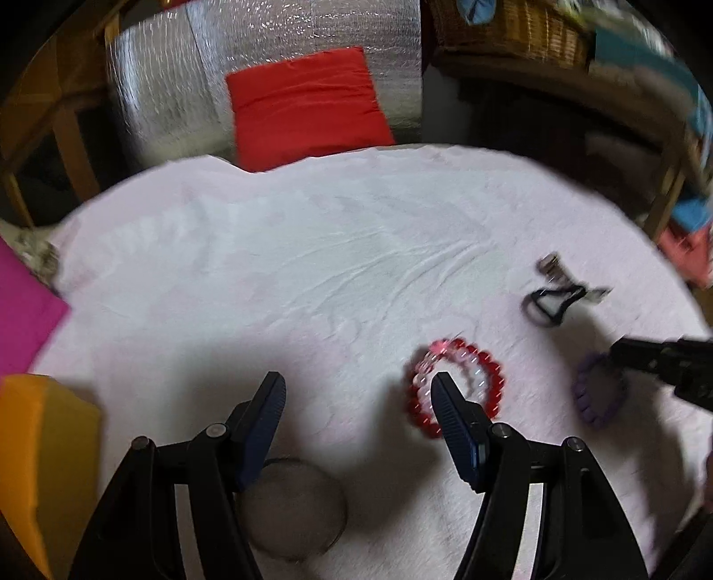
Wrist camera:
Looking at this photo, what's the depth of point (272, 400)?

~0.099 meters

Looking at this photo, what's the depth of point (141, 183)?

~0.376 meters

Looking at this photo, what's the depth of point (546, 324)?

~0.169 meters

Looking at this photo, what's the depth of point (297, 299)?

~0.204 meters

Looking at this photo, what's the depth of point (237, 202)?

~0.354 meters

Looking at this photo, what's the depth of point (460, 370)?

~0.154 meters

